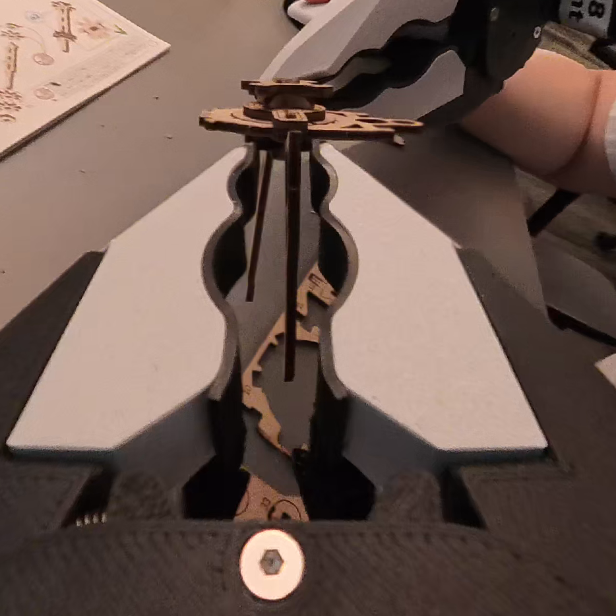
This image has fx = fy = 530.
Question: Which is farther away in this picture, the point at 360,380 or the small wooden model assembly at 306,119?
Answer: small wooden model assembly at 306,119

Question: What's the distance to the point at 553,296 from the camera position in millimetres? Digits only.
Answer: 535

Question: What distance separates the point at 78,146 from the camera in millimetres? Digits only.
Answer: 235

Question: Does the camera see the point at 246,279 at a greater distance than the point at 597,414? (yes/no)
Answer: Yes

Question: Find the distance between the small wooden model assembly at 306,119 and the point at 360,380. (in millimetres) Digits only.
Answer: 91

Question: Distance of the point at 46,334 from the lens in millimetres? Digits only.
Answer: 80

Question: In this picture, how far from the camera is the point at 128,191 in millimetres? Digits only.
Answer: 236

